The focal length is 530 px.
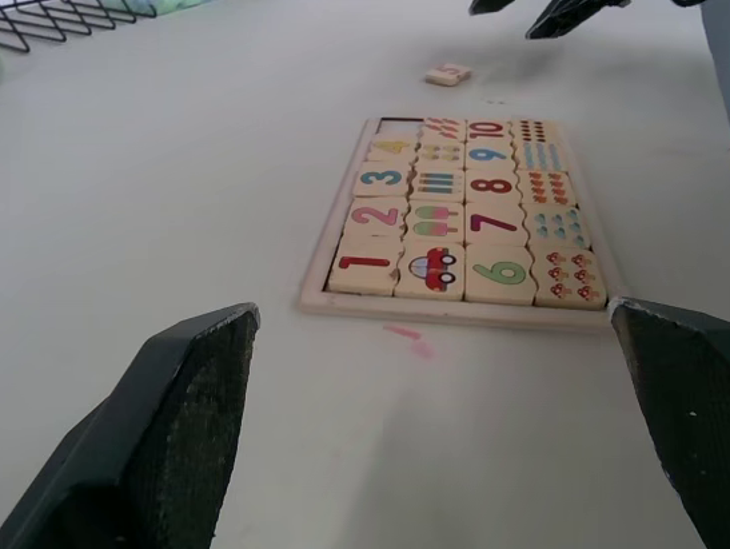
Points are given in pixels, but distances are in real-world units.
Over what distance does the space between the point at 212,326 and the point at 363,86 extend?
363mm

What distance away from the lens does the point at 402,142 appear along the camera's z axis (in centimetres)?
31.6

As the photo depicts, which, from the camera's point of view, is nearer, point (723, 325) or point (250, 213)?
point (723, 325)

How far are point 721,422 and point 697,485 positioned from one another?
13mm

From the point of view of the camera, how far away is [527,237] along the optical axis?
237mm

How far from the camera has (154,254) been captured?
238 millimetres

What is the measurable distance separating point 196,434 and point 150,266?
0.580 ft

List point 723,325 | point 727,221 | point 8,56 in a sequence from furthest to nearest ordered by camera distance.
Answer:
point 8,56, point 727,221, point 723,325

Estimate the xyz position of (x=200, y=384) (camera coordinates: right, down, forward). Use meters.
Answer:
(-0.022, 0.015, 0.073)

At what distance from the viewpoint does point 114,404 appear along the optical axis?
0.204ft

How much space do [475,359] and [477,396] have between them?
0.016 meters

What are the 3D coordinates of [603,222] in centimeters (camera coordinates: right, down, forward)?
(11.7, -2.6, 25.3)

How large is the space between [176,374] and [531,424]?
0.424 feet

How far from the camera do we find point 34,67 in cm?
45.7

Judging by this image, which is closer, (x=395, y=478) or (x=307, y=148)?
(x=395, y=478)

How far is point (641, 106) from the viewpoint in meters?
0.366

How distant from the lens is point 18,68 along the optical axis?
0.454 m

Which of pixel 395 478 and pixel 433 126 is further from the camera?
pixel 433 126

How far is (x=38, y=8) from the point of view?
2.065 ft

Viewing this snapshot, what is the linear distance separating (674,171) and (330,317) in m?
0.222

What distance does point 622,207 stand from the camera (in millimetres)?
263

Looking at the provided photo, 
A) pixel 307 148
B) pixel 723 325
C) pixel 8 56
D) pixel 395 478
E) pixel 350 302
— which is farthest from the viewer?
pixel 8 56

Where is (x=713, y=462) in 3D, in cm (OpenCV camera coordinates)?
(4.8, 2.6, 7.1)
